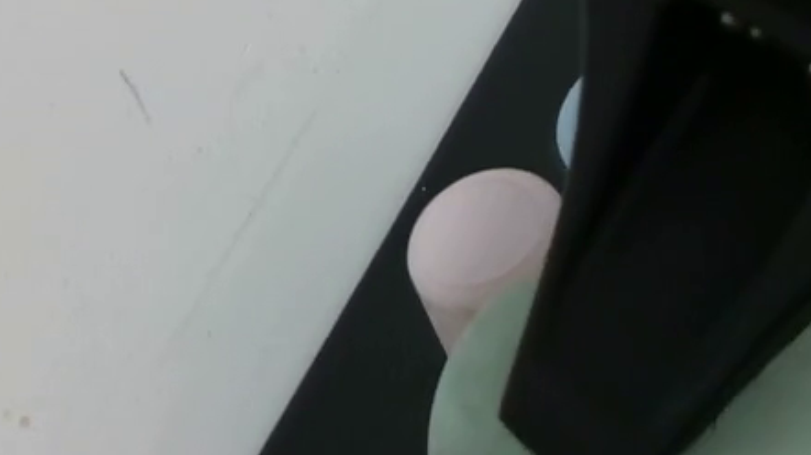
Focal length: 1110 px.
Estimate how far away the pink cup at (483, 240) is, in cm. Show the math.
Real span ~ 6.1 cm
Edge pixels: (419, 293), (551, 184)
Apparent span = sqrt((551 - 419)**2 + (293 - 184)**2) = 171 px
Distance = focal length * real span / apparent span = 1110 * 6.1 / 171 = 39.6 cm
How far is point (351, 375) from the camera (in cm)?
59.5
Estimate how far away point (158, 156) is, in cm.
51.5
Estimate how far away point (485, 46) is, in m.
0.68
